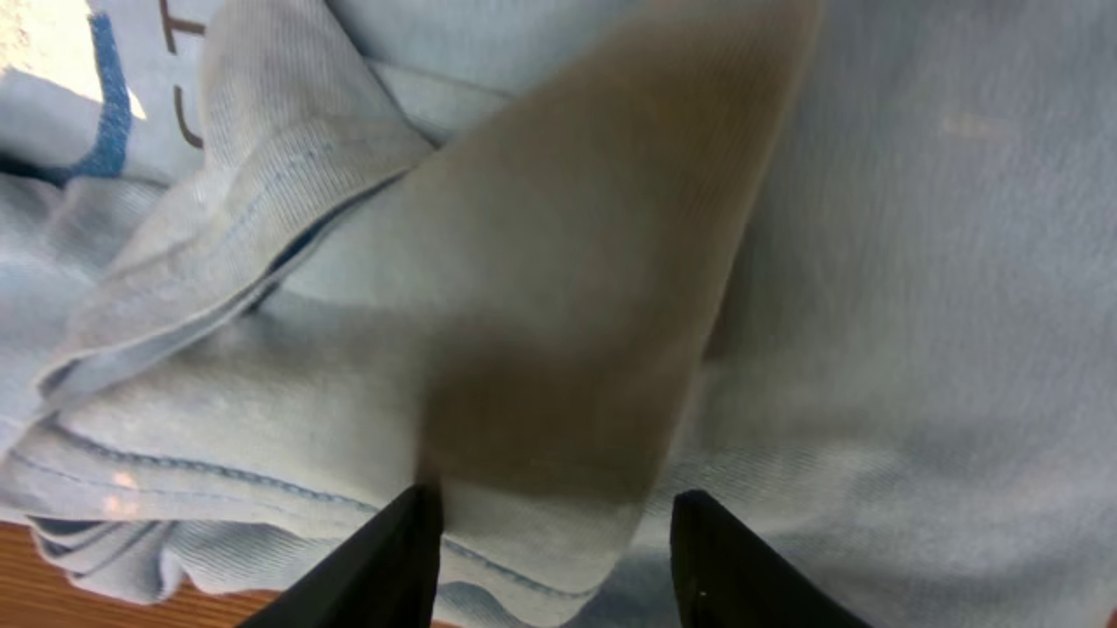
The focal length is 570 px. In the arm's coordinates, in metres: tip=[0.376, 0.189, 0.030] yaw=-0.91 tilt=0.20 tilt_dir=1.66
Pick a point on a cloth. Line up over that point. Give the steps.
Cloth: pixel (866, 374)
Going straight down, the gripper lands at: (558, 496)
Error right in the image ≈ 0.056 m
Error up in the image ≈ 0.018 m
Image right, in the arm's axes = (cos(yaw), sin(yaw)) = (cos(-0.91), sin(-0.91)) = (0.614, -0.790)
Image up, in the arm's axes = (-sin(yaw), cos(yaw)) = (0.790, 0.614)
Move = error right × image right + error up × image up = 0.056 × (0.614, -0.790) + 0.018 × (0.790, 0.614) = (0.049, -0.033) m
New position = tip + move = (0.376, 0.189) + (0.049, -0.033) = (0.425, 0.156) m
Distance to move = √(0.049² + (-0.033)²) = 0.059 m
Lined up to begin with (within 0.02 m)? 0.059 ≥ 0.02, so no
